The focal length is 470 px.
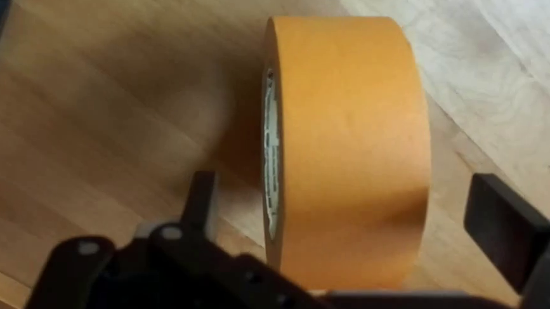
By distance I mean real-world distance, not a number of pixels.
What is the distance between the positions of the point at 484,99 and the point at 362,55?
141 mm

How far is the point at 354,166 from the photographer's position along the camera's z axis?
0.156 m

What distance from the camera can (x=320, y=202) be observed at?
6.21 inches

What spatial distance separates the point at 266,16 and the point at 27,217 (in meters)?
0.195

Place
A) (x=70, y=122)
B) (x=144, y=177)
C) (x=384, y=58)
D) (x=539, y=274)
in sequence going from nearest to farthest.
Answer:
(x=539, y=274), (x=384, y=58), (x=70, y=122), (x=144, y=177)

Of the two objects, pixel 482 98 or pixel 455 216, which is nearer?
pixel 482 98

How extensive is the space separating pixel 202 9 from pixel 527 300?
0.647ft

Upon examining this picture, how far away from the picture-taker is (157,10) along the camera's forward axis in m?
0.234

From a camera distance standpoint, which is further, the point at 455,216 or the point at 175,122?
the point at 455,216

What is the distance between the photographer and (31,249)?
30.2cm

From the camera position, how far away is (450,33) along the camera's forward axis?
253mm

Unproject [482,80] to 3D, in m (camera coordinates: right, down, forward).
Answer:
(0.117, -0.042, 0.268)

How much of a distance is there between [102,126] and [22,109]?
0.145 ft

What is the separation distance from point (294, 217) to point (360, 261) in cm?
3.2

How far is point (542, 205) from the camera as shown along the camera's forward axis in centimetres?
31.4

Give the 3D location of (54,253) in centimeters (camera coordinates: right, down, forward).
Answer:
(-5.0, 2.3, 10.5)

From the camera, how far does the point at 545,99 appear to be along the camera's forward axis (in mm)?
277

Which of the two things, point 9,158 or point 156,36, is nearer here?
point 156,36

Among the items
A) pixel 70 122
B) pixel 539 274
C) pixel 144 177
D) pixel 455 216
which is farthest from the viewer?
pixel 455 216

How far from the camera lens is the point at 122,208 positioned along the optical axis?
11.54 inches

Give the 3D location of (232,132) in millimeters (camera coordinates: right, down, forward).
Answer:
(-25, -13, 273)

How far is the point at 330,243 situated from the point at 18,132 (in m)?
0.198

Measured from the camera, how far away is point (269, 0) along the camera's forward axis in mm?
237
